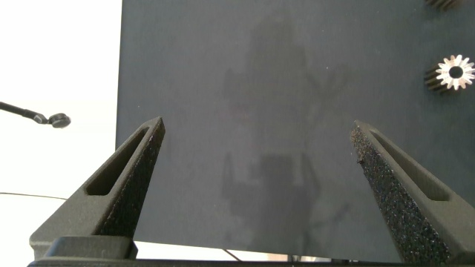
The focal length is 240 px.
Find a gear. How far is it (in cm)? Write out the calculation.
Pixel: (453, 73)
Edges: (448, 59), (451, 87)
Apparent size = √((451 - 448)² + (87 - 59)²) = 28 px
Physical size ≈ 3.4 cm
Distance from the camera = focal length · physical size / apparent size = 240 · 3.4 / 28 = 29.1 cm
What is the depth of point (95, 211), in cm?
6.9
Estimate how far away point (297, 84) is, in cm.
33.8
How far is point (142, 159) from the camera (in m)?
0.097
